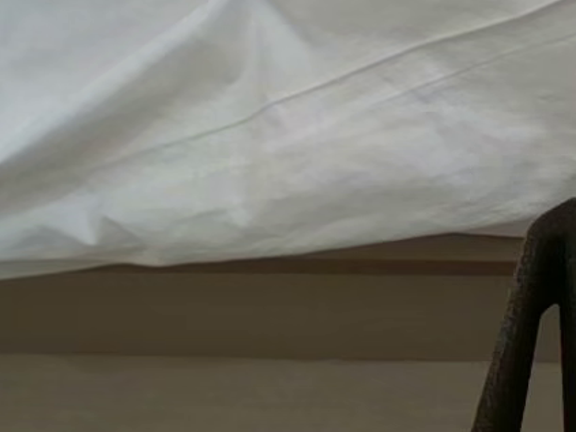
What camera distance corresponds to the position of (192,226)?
0.393 m

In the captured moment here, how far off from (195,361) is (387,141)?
646 millimetres

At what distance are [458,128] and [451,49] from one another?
0.029 metres

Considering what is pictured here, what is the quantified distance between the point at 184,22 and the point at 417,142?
0.103m

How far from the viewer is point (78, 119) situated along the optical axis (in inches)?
14.84

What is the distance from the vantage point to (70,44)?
37.8cm

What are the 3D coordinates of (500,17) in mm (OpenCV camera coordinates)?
(72, -68, 298)

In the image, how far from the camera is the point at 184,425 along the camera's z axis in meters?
0.905

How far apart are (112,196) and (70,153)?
0.090 ft

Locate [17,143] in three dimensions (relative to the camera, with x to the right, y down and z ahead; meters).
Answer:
(-0.099, -0.027, 0.375)

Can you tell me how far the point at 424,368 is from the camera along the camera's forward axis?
0.871 m

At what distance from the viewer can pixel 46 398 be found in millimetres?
967

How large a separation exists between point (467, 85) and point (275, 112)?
8.1 centimetres

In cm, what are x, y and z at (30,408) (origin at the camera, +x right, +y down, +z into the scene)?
(-24.8, 19.4, 96.5)

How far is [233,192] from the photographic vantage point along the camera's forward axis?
14.88 inches

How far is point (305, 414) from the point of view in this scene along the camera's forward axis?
0.877 metres

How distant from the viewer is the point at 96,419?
0.938m
